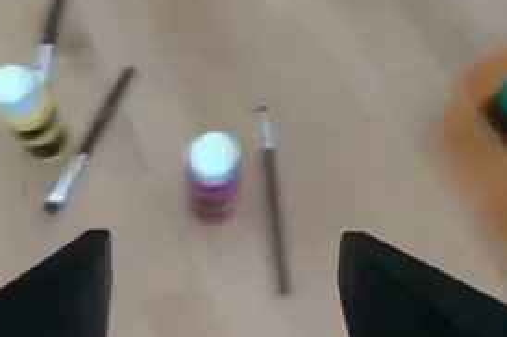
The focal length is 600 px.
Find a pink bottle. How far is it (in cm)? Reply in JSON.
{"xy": [211, 158], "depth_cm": 34.2}
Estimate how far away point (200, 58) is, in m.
0.480
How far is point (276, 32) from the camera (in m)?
0.484
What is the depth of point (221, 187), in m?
0.358
